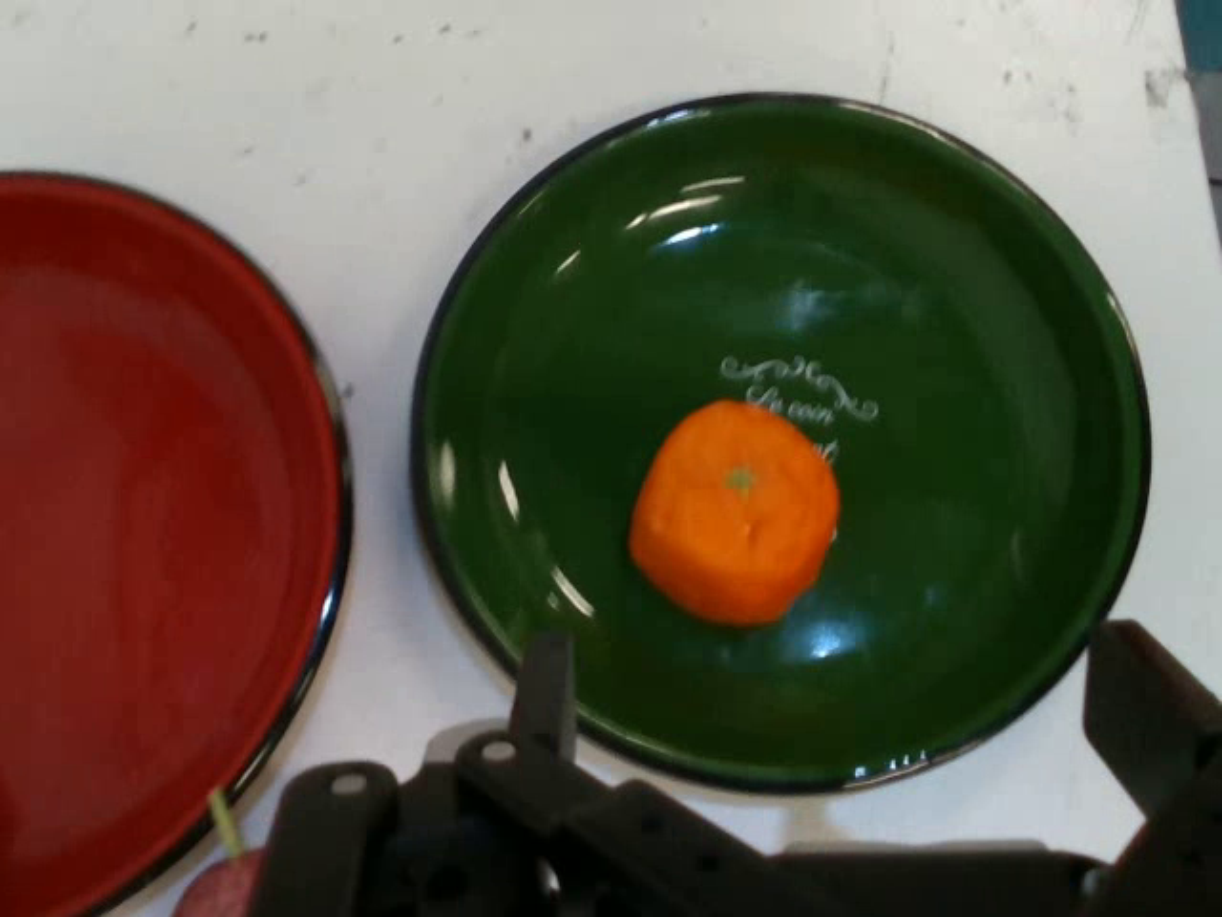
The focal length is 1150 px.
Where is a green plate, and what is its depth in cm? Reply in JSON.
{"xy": [825, 262], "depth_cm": 40.3}
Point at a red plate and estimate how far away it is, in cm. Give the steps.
Pixel: (176, 497)
Edge pixels: (175, 211), (175, 856)
Size in the image = 856 - 211 = 645 px
Actual size ~ 20.1 cm
Distance = focal length * actual size / size in the image = 1150 * 20.1 / 645 = 35.8 cm
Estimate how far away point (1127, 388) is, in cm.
36.2
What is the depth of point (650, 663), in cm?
35.9
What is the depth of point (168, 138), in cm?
43.1
